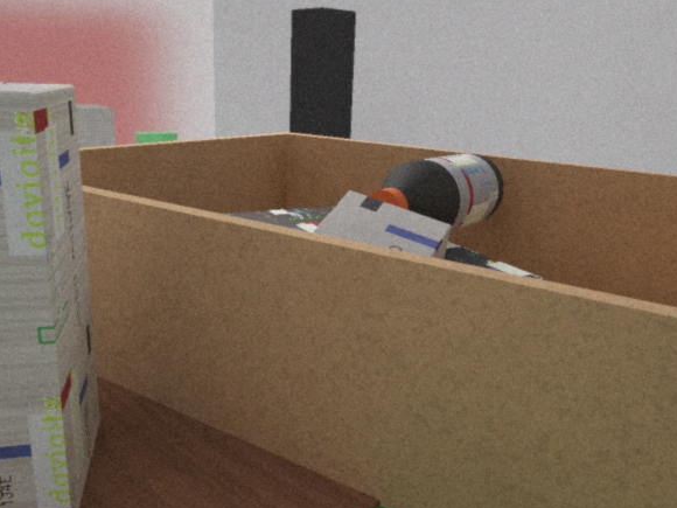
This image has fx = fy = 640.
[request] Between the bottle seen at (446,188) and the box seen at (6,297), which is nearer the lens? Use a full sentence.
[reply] For the box seen at (6,297) versus the bottle seen at (446,188), closer to the camera is the box.
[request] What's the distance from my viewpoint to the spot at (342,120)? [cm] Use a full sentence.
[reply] Judging by eye, the spot at (342,120) is 233.6 cm from the camera.
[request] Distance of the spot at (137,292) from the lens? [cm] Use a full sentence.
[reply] Relative to the camera, the spot at (137,292) sits at a depth of 36.6 cm.
